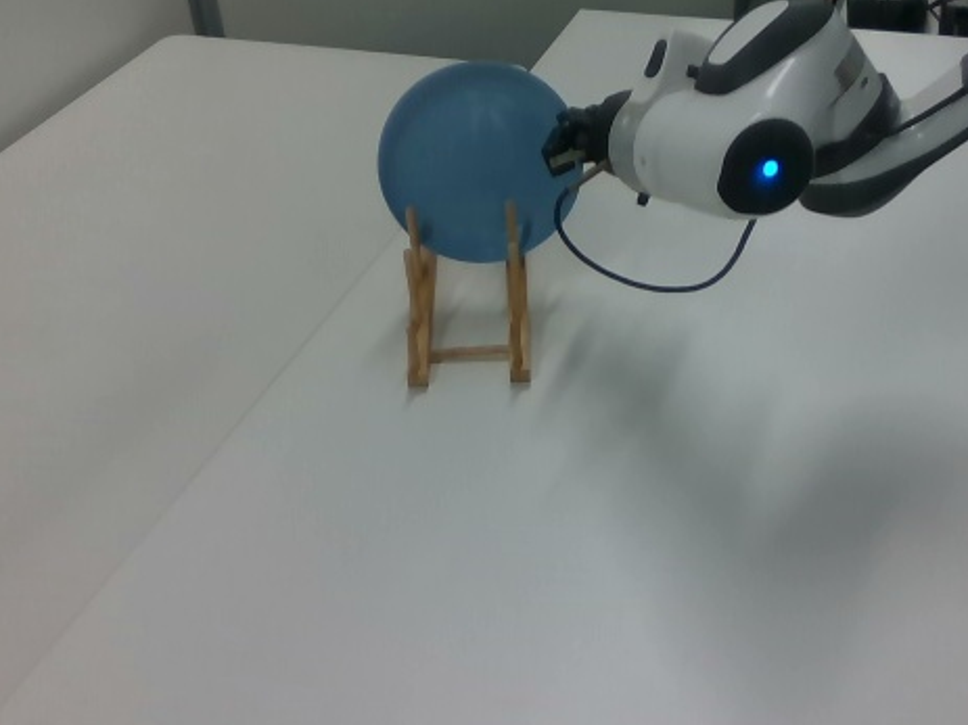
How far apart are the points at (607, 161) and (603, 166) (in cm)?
1.6
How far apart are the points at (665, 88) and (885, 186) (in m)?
0.183
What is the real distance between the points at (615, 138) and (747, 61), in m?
0.139
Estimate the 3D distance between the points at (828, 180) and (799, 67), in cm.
10.2
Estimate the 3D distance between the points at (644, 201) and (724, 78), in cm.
14.4
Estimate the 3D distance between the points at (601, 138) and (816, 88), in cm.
20.9
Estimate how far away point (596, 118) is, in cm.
106.8
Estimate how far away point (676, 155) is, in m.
0.926
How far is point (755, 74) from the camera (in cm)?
91.2
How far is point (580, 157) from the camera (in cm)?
111.1
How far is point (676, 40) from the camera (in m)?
1.001
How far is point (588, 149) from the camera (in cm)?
108.6
